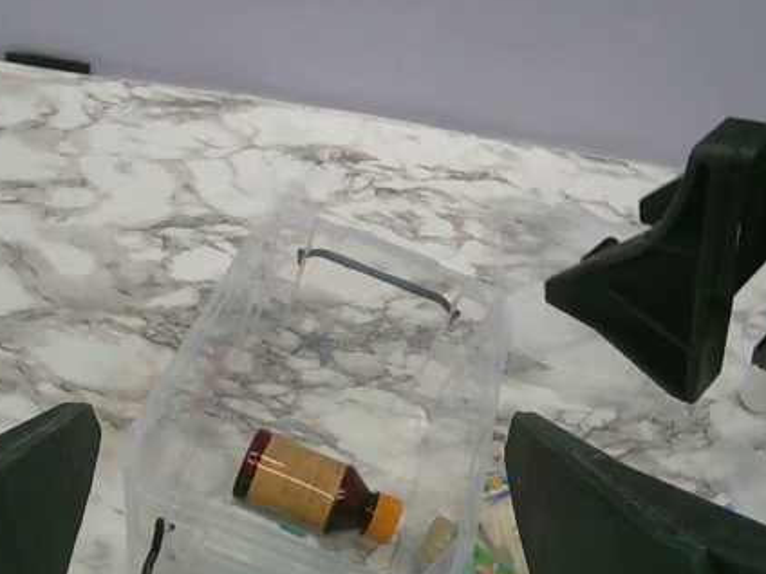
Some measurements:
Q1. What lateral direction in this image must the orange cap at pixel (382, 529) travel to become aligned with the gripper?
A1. Left

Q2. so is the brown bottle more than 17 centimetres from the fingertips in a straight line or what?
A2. Yes

